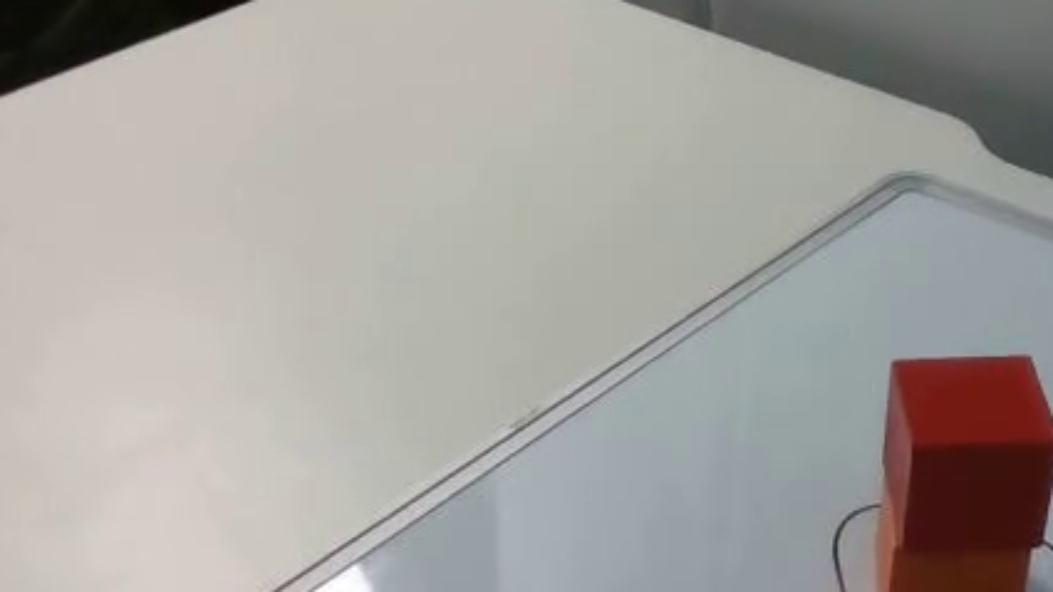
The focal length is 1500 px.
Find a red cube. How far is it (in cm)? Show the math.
Location: (969, 432)
Opposite edges: (972, 360), (972, 548)
Span in the image = 548 - 360 = 188 px
Physical span ≈ 6.6 cm
Distance = focal length · physical span / span in the image = 1500 · 6.6 / 188 = 52.7 cm
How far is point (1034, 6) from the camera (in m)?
0.886
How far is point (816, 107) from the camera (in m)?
0.923
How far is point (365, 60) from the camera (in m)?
0.983
